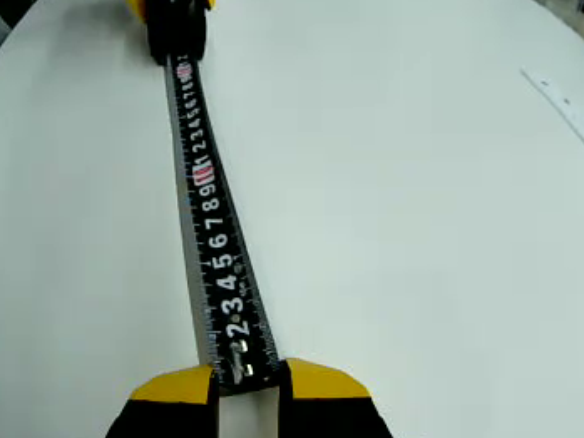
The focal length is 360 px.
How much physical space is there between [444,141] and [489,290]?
10.4 centimetres

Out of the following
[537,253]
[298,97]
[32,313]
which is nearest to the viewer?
[32,313]

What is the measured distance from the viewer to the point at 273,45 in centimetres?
25.8

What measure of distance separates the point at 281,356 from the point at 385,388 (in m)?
0.05

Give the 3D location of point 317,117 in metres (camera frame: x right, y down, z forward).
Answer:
(0.016, -0.062, 0.213)

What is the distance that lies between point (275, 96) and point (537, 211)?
0.636 ft

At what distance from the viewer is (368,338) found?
14.3cm

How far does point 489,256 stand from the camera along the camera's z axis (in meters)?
0.17

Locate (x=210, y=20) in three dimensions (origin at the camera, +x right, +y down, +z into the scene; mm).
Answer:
(-71, -179, 278)

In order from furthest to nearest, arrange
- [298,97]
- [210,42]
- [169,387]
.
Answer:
[210,42] → [298,97] → [169,387]

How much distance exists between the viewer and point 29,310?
124 millimetres

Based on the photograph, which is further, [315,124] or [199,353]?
[315,124]

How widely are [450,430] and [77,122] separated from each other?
263mm

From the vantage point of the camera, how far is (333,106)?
22.1 cm

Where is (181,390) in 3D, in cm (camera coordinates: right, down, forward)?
(-2.8, 4.7, 8.5)

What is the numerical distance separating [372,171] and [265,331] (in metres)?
0.11

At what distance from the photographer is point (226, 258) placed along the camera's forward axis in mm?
146

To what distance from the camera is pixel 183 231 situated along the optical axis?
15.8 cm

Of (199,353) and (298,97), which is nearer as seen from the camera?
(199,353)

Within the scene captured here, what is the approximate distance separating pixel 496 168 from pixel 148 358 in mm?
232

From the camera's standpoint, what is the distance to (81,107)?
7.69 inches

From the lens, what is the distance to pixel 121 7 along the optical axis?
0.30 metres
